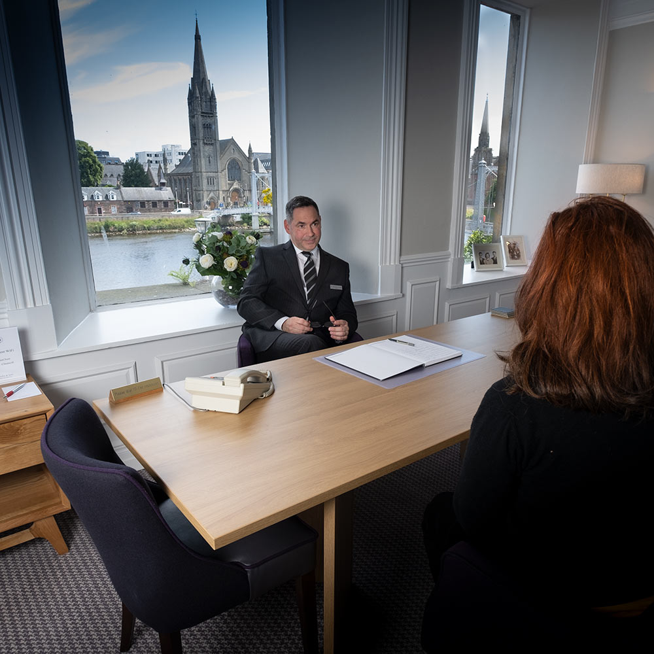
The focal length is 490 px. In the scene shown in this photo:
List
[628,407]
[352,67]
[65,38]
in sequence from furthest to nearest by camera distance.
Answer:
[352,67]
[65,38]
[628,407]

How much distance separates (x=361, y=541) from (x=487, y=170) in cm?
377

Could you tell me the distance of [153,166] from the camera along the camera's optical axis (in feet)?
10.3

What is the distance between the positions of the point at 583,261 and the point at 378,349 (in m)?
1.22

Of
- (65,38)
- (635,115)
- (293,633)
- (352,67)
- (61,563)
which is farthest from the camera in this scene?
(635,115)

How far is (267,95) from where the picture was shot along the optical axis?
3.39 metres

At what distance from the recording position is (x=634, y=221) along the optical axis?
3.13 feet

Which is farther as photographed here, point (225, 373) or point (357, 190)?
point (357, 190)

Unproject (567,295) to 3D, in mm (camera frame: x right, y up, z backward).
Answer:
(465, 61, -941)

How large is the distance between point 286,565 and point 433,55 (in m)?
3.29

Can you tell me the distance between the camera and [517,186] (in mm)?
4789

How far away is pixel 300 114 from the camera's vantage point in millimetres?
3420

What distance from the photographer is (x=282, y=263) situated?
2.83 m

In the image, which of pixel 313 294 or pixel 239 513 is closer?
pixel 239 513

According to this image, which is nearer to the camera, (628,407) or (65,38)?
(628,407)

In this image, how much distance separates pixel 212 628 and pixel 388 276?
2.41m

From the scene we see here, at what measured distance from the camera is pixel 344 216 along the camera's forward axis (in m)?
3.51

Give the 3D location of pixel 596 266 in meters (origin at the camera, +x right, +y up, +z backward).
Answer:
(0.51, 0.12, -0.93)

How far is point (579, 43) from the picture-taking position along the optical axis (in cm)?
422

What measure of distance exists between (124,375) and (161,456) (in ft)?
4.62

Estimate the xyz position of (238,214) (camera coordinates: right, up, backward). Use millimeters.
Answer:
(-633, 801, -3484)

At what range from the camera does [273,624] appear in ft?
5.59

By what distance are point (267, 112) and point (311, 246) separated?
1.24 metres
